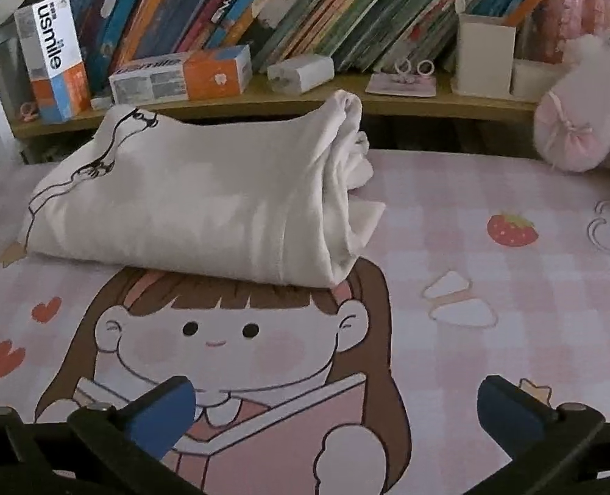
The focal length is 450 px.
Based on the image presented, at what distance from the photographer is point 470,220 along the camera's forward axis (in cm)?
31.4

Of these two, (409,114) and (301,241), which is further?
(409,114)

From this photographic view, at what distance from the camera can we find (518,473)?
59 mm

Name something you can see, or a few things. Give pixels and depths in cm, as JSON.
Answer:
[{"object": "pink checked mat", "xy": [562, 293], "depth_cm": 25.1}, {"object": "folded cream garment", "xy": [203, 202], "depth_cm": 27.6}, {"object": "low wooden bookshelf", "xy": [410, 101], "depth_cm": 38.9}]

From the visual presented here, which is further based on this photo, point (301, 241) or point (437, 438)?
point (301, 241)

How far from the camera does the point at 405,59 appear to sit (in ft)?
1.39

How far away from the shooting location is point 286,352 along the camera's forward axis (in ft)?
0.79

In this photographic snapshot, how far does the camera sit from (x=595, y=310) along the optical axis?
0.24 m

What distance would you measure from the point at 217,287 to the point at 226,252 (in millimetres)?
32

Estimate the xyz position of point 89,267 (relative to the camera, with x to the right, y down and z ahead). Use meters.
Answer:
(-0.160, 0.013, 0.313)

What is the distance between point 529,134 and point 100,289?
423 mm

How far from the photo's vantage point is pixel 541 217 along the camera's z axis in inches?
12.19

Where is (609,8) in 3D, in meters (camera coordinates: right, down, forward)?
(0.291, -0.241, 0.326)

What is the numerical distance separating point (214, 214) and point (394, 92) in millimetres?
226

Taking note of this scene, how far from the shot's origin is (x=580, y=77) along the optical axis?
1.031 ft

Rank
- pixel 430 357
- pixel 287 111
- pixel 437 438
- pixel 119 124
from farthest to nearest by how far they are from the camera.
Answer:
pixel 287 111
pixel 119 124
pixel 430 357
pixel 437 438

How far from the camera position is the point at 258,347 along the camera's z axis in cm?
24.5

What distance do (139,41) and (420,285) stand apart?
41.1 centimetres
